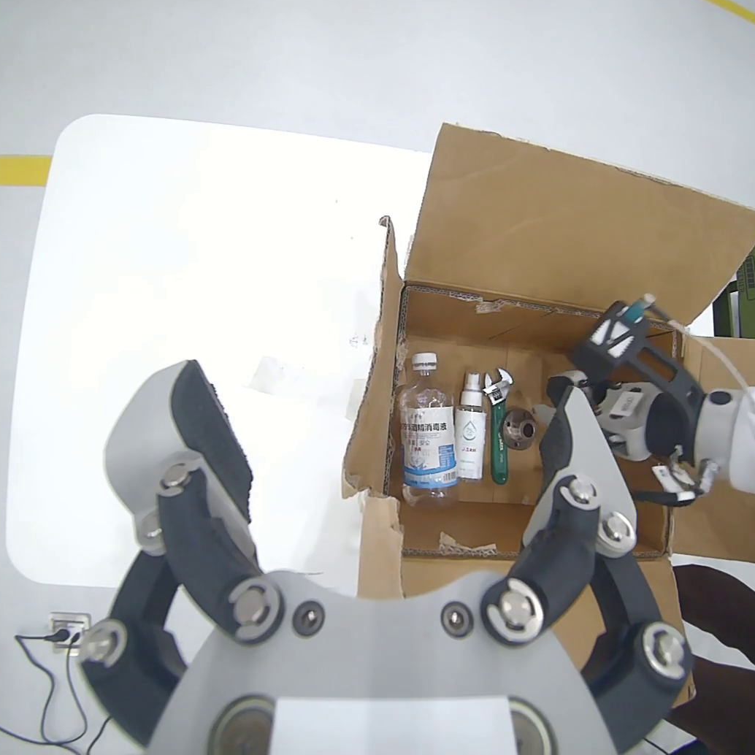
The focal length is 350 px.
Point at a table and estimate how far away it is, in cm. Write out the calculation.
Location: (187, 240)
Edge pixels: (20, 339), (355, 382)
Size in the image = √((355 - 20)² + (382 - 339)²) = 338 px
True size ≈ 41.2 cm
Distance from the camera = focal length × true size / size in the image = 350 × 41.2 / 338 = 42.7 cm
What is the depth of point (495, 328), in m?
0.413
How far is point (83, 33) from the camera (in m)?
0.995
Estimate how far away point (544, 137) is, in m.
1.242
